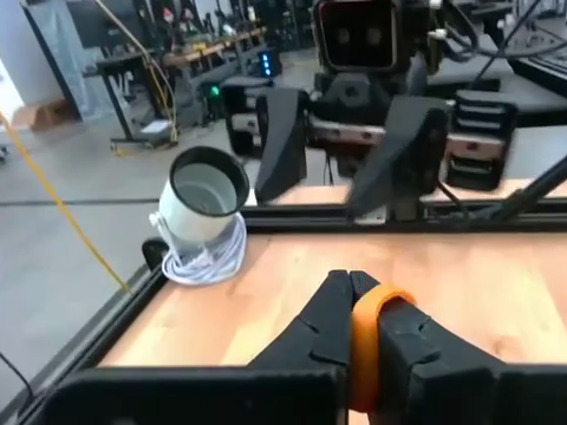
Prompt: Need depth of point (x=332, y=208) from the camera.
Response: 66.9 centimetres.

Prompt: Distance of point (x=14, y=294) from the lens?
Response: 234.8 centimetres.

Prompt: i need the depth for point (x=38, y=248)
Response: 282.1 centimetres.

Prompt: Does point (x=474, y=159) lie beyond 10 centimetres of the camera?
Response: Yes.

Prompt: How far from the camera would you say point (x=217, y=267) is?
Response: 58.3 centimetres.

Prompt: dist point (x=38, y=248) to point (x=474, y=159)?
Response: 319.9 centimetres.

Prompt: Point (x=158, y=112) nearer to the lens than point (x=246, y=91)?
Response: No.

